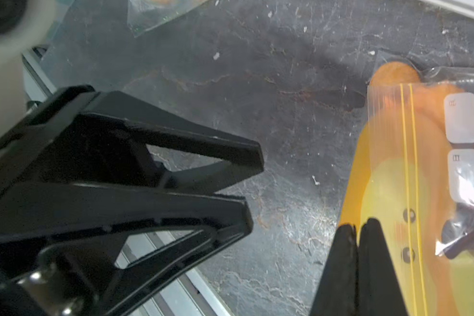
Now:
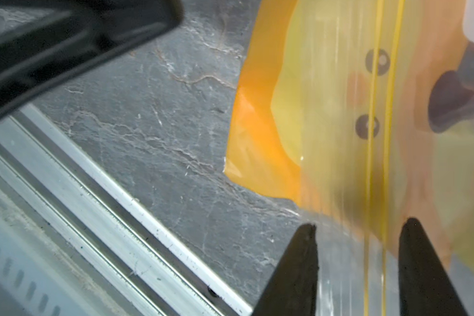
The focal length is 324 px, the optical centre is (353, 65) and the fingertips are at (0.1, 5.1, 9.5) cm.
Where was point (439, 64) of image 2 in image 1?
[442, 216]
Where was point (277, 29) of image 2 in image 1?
[356, 203]
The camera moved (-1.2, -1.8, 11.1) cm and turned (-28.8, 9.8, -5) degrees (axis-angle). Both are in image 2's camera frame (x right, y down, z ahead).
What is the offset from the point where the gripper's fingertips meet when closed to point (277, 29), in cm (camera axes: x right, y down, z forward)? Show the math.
Same point in image 1: (356, 203)
Lens distortion: small
Without the rotation = (356, 203) rotated by (28.8, -9.8, 5) degrees = (297, 30)
Parallax in x = 297 - 277 = 20 px
Pixels from centre = 297 - 353 = -56 px
Depth = (focal length * move right - pixels from centre * move ahead) / parallax = (324 * (-1.2) - (-56) * 11.1) / 20 = (-388.8 - (-621.6)) / 20 = 232.8 / 20 = 11.6 cm
Right of the camera = (x - centre x) * depth / focal length = (277 - 353) * 11.6 / 324 = -2.7 cm
Down from the camera = (y - centre y) * depth / focal length = (29 - 65) * 11.6 / 324 = -1.3 cm
From the fingertips = (right, down, depth) - fingertips = (-2.7, -1.3, 11.6) - (0.1, 5.1, 9.5) = (-2.8, -6.4, 2.1) cm
Between the fingers? no
